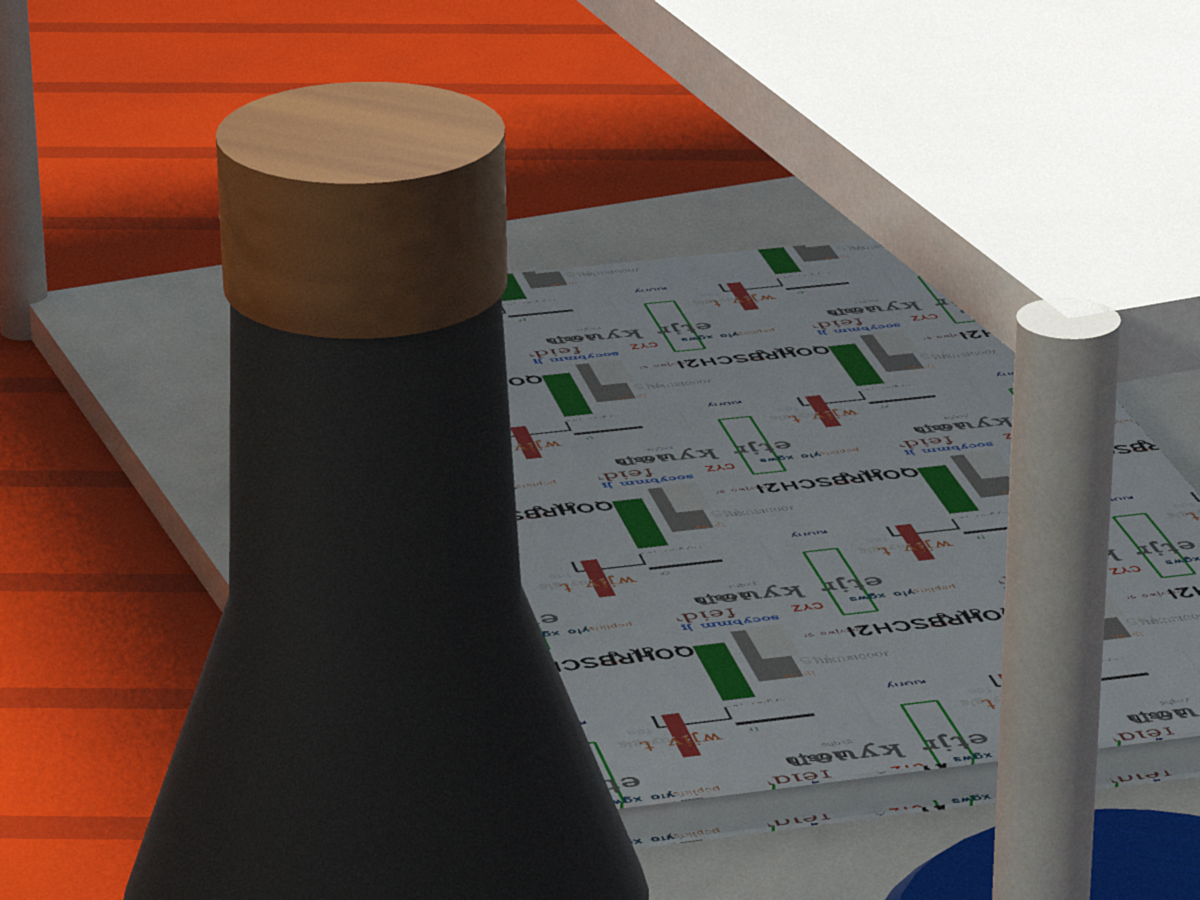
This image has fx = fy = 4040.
Please tell me the depth of the point at <111, 298> as seen from the camera. Use inches.
37.4
How much distance separates the camera from the point at <553, 730>? Use inches.
17.4
Which one's nearer, the point at <566, 878> or the point at <496, 98>?
point at <566, 878>
In this picture, how far from the camera is the point at <715, 541>? Use inches.
31.9
Estimate how far from the lens the point at <1065, 813> is. Use inches.
18.4
